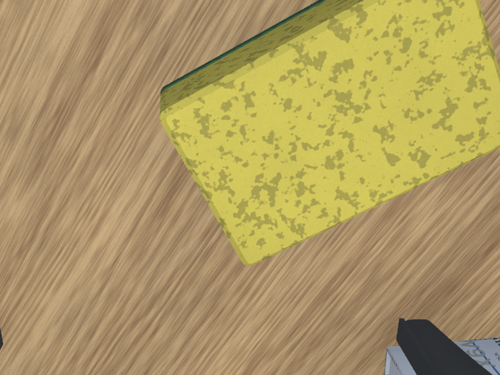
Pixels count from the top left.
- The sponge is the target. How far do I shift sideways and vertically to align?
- Translate 4 cm right and 3 cm up.
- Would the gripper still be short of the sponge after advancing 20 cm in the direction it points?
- no
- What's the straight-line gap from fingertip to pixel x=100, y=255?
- About 12 cm.
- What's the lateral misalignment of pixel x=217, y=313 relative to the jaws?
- Maybe 1 cm right.
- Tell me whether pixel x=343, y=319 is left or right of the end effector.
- I'm going with right.
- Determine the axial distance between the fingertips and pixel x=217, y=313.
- Pixel x=217, y=313 is 11 cm ahead.
